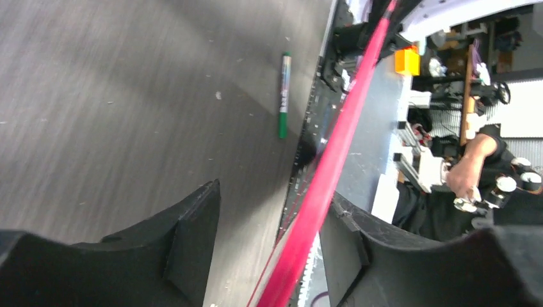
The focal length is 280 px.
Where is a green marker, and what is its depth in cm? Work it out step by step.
Position in the image: (283, 109)
Edge pixels: (282, 138), (286, 52)
Apparent size = sqrt((286 - 282)**2 + (138 - 52)**2) = 86 px
Real size ~ 14.1 cm
Depth = focal length * real size / apparent size = 280 * 14.1 / 86 = 45.9 cm
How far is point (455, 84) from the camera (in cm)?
331.0
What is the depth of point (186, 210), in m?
0.101
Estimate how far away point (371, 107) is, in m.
0.747
